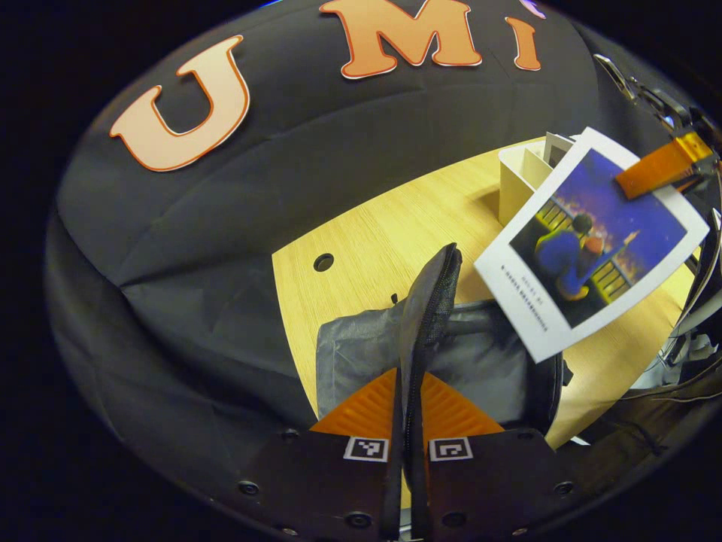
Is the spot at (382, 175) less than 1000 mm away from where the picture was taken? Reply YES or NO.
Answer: YES
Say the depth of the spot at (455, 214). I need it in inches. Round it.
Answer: Looks like 22 in.
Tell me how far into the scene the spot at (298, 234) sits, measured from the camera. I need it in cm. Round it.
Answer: 68 cm, roughly.
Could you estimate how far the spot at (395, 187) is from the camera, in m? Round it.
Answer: Close to 0.68 m.
